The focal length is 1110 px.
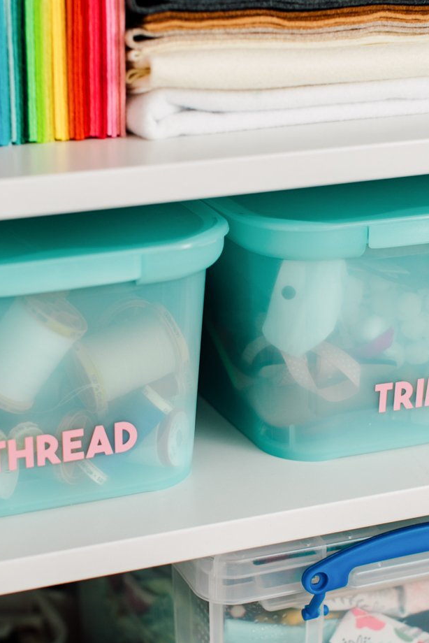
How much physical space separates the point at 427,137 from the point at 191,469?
0.96 ft

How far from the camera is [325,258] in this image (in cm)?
78

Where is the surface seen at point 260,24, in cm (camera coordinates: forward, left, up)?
(74, -3, 20)

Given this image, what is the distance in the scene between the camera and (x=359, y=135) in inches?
29.0

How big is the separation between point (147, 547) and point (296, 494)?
0.39ft

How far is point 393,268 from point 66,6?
0.97 feet

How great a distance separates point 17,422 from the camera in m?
0.73

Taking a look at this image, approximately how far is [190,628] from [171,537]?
0.51 ft

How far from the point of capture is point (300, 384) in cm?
82

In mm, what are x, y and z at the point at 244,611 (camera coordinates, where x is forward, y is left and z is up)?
(820, -22, -215)

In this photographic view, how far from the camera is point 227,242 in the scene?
0.84m

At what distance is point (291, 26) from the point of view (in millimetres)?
744

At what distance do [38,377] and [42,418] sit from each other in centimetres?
3

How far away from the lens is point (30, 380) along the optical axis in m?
0.73

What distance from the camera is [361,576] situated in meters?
0.83

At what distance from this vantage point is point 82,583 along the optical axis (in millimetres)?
1131

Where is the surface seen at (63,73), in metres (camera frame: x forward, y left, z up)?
(0.70, 0.10, 0.16)

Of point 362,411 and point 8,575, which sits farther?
point 362,411

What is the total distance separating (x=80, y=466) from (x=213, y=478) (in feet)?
0.34
